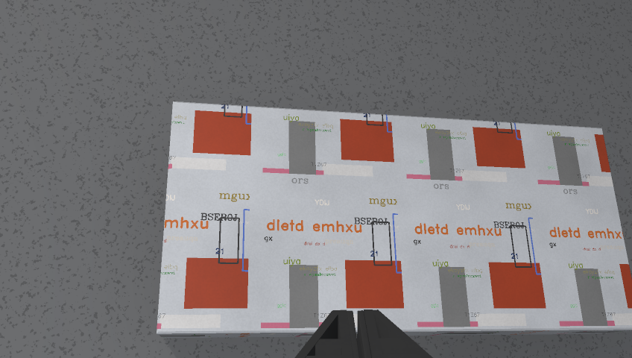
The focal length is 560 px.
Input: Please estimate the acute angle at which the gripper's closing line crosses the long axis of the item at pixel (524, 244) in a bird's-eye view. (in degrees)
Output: 0
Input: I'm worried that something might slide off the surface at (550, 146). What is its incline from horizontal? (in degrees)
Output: 0
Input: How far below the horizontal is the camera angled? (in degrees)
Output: 69
